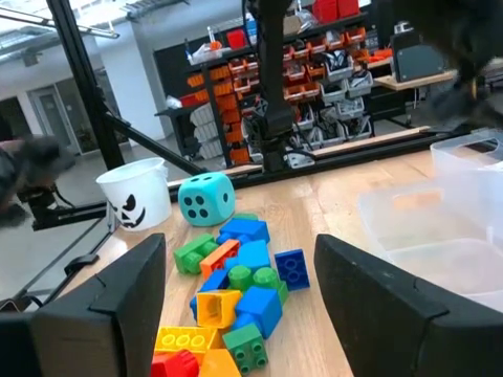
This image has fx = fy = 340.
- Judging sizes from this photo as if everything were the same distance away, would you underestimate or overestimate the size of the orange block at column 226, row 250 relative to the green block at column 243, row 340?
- underestimate
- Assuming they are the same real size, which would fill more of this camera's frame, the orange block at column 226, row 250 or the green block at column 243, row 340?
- the green block
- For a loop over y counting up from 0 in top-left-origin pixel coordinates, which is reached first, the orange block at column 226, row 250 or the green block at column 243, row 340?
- the orange block
